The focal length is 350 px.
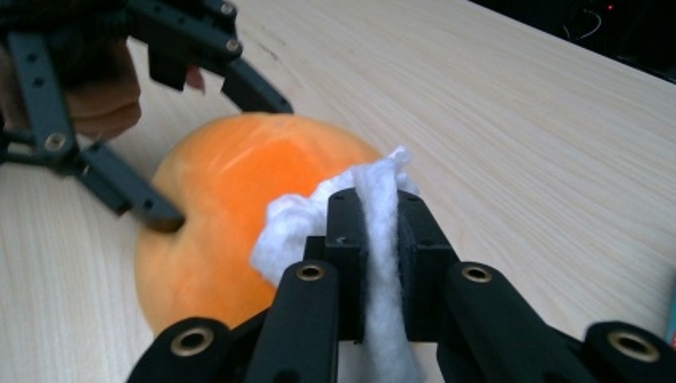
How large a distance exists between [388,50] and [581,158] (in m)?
0.230

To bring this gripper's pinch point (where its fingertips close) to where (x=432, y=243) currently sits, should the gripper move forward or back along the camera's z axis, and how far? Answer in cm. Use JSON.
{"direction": "back", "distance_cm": 3.9}

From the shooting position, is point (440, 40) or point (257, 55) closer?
point (257, 55)

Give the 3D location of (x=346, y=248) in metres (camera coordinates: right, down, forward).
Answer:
(0.002, 0.012, 0.072)

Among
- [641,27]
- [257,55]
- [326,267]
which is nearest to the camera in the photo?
[326,267]

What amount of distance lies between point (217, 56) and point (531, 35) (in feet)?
1.454

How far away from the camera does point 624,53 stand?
138.8cm

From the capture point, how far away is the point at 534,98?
0.342 meters

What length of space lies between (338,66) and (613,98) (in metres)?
0.281

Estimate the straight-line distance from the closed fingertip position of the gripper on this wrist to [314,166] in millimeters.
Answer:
22

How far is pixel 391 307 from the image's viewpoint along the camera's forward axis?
0.079m

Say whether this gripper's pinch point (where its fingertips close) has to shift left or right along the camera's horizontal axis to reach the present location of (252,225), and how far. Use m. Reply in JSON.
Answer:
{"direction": "left", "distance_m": 0.034}

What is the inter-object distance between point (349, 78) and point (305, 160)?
0.862 feet

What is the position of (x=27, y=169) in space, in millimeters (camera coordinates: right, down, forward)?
(-224, -15, 249)

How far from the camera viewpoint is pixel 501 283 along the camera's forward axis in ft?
0.208

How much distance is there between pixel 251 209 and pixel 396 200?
0.142ft

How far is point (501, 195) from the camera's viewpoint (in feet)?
0.817

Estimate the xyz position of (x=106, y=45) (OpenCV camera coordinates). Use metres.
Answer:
(-0.105, -0.066, 0.156)

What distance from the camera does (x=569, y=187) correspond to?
25.8 cm

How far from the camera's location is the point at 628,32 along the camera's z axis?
1.320m

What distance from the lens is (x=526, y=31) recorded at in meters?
0.458

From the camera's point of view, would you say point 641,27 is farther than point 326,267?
Yes

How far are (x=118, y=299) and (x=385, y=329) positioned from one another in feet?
0.561

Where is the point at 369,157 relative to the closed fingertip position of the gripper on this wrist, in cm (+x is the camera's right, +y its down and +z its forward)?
(0.3, -2.0, 2.0)

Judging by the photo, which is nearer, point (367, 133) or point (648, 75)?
point (367, 133)

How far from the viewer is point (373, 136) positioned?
0.953 ft

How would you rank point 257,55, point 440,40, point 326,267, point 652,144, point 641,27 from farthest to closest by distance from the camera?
point 641,27 → point 440,40 → point 257,55 → point 652,144 → point 326,267
